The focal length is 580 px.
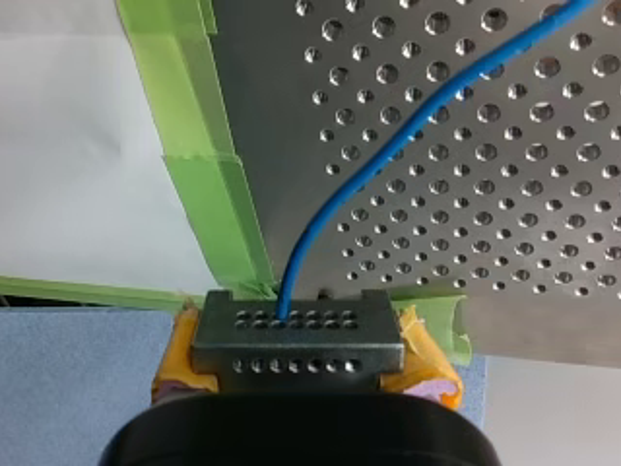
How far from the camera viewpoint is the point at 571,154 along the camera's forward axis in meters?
0.256

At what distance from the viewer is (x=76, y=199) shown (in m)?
0.359

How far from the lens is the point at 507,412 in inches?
19.79

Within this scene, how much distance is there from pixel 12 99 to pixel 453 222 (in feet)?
0.801

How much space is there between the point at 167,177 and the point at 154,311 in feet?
0.522

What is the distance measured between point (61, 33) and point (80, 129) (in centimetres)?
5.6

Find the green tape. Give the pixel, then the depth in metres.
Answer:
[212, 185], 0.320 metres

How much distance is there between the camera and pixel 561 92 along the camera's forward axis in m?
0.237

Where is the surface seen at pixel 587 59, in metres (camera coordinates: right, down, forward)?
(0.103, -0.065, 0.225)

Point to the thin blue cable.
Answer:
(410, 125)

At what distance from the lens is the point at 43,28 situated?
273 mm

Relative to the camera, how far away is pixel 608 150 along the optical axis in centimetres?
25.2

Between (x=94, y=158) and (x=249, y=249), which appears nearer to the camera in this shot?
(x=94, y=158)

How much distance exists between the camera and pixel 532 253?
304 mm

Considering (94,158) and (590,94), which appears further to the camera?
(94,158)

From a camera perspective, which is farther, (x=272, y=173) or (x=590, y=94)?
(x=272, y=173)

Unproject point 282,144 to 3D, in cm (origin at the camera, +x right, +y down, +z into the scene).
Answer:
(-1.4, -4.3, 28.7)

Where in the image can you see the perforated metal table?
(554, 222)

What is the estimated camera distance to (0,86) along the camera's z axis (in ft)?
1.017

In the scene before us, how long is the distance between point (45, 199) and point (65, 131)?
70 mm
